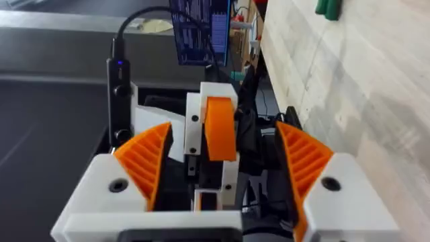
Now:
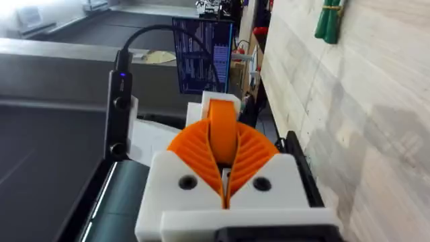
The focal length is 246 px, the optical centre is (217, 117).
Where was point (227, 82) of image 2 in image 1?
[226, 52]
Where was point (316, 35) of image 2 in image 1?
[316, 11]
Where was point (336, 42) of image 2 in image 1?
[337, 19]
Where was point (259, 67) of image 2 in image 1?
[258, 36]
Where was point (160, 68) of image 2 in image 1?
[157, 37]
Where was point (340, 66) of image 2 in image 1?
[341, 44]
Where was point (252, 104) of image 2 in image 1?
[252, 75]
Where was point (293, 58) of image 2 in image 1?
[294, 31]
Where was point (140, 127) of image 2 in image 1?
[141, 114]
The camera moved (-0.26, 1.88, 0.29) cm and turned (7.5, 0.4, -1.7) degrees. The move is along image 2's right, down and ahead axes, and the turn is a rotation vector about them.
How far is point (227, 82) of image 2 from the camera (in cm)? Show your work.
Same point in image 1: (226, 52)
Lens distortion: small
With the camera's turn undone = (226, 52) rotated by (-7.5, -0.4, 1.7) degrees = (225, 86)
Parallax in y = 86 - 82 = 4 px, too small to triangulate
Depth ≈ 122.6 cm
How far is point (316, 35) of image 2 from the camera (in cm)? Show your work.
Same point in image 1: (316, 11)
Lens distortion: small
With the camera's turn undone = (316, 11) rotated by (-7.5, -0.4, 1.7) degrees = (312, 50)
Parallax in y = 50 - 35 = 15 px
Pixels from centre = 50 - 117 = -67 px
Depth = (focal length · move down - pixels from centre · move ahead) / parallax = (246 · 1.88 - (-67) · 0.29) / 15 = (462.48 - (-19.43)) / 15 = 481.91 / 15 = 32.1 cm
